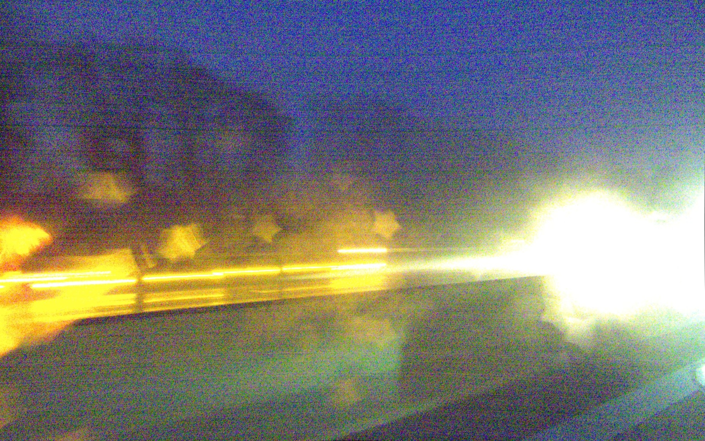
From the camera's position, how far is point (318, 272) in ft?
53.1

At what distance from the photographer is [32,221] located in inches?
440

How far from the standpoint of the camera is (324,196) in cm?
4167

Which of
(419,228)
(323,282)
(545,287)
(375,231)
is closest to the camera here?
(545,287)

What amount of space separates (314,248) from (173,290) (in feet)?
18.9

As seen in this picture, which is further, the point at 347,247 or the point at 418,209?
the point at 418,209

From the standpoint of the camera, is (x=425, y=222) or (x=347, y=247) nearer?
(x=347, y=247)

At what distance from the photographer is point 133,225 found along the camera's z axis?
41.8 ft

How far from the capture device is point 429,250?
38462 millimetres

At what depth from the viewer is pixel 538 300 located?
163 inches

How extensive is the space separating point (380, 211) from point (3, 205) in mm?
34542

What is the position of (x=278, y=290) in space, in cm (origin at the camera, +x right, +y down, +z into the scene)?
(-318, 267, 1504)

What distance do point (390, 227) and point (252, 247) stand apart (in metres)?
29.7

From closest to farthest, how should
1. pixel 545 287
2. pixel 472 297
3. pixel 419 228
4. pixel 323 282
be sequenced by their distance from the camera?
pixel 472 297
pixel 545 287
pixel 323 282
pixel 419 228

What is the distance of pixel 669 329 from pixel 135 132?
49.6 metres

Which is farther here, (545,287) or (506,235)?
(506,235)

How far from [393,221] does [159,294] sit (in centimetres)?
3316

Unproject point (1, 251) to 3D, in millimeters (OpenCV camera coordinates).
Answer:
(-10531, 801, 10769)

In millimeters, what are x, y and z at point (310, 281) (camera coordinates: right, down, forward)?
(-1967, 2446, 15887)

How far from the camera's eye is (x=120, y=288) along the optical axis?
12.3 meters

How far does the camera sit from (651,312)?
17.9 feet

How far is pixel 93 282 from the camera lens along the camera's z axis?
11.9 m

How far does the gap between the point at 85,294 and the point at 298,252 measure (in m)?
7.53
